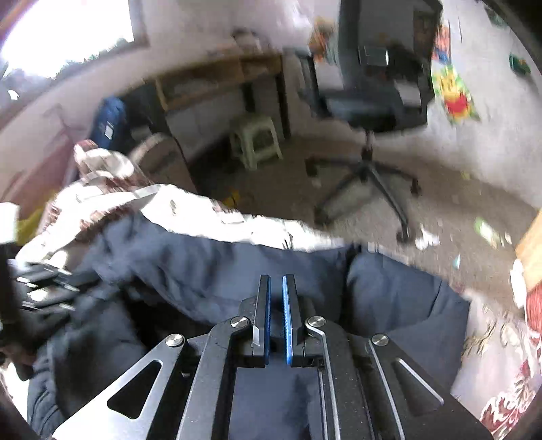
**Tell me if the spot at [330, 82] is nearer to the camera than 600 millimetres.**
nope

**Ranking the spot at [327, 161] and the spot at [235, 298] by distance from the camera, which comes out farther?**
spot at [327, 161]

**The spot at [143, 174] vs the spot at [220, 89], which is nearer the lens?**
spot at [143, 174]

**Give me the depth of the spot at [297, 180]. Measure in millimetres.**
1069

